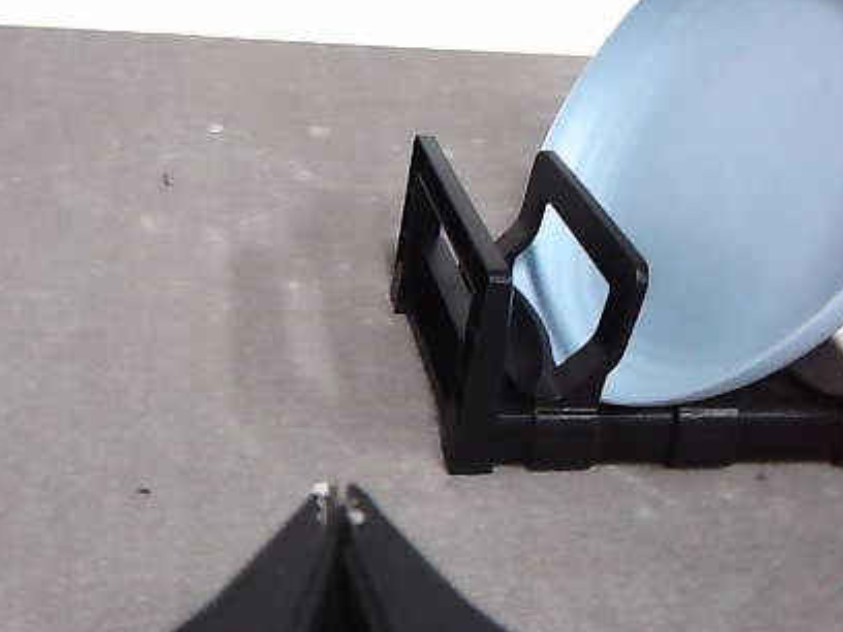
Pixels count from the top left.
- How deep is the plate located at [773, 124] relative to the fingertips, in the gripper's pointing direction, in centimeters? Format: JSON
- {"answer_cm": 23.5}
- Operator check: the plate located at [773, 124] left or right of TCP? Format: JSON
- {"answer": "right"}
